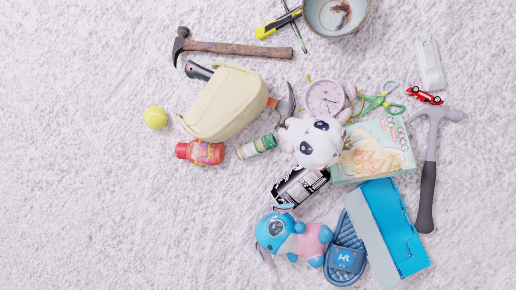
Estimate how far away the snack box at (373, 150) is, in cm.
90.5
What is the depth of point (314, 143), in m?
0.84
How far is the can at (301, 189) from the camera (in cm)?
94.4
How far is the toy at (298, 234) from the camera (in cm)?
92.6
